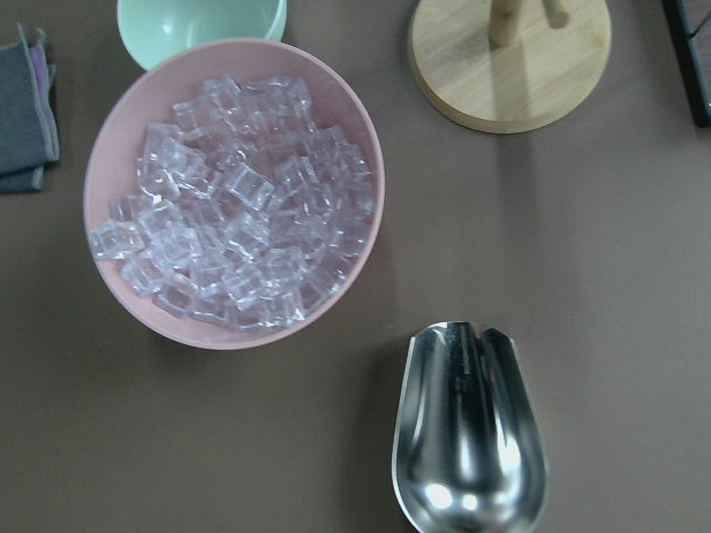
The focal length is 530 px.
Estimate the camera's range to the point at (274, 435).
It's roughly 41.2 cm from the lens.

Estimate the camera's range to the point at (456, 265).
It's roughly 40.8 cm from the lens.

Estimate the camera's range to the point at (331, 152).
It's roughly 37.8 cm from the lens.

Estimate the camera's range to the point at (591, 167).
It's roughly 40.2 cm from the lens.

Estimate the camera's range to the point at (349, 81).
It's roughly 44.0 cm from the lens.

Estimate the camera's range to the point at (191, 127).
It's roughly 38.6 cm from the lens.

